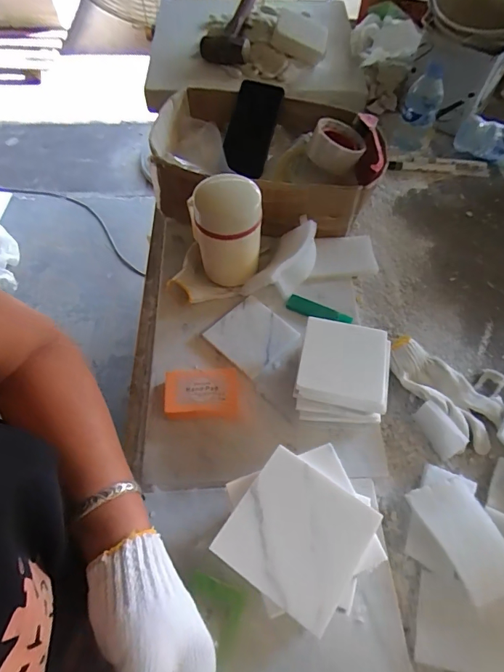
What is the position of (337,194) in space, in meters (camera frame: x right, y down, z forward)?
(0.127, -0.211, 0.633)

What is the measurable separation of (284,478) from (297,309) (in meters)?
0.33

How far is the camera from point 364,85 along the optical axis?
0.85 m

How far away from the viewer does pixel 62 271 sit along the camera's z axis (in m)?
1.62

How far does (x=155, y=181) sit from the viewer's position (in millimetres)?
676

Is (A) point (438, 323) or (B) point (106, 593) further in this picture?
(A) point (438, 323)

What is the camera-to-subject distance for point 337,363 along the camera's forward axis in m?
0.51

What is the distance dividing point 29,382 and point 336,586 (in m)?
0.28

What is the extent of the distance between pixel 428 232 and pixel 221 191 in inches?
14.85

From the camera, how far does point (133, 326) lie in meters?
1.53

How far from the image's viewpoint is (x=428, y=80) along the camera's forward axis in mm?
738

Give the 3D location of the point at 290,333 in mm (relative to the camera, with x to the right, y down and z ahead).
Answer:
(55, -4, 617)

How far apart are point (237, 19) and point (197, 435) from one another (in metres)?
0.82

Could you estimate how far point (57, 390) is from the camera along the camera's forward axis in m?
0.34

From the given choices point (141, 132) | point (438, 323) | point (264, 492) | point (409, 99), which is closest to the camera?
point (264, 492)

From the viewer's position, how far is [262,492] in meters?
0.35

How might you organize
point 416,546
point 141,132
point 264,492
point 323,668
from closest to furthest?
point 264,492
point 323,668
point 416,546
point 141,132

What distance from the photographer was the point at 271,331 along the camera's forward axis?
0.62 metres

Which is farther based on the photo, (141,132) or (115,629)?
(141,132)

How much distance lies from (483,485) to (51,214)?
1.73 metres

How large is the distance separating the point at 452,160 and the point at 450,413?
515mm

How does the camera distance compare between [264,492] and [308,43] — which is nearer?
[264,492]

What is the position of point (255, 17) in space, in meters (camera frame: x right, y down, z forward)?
(0.006, -0.604, 0.804)
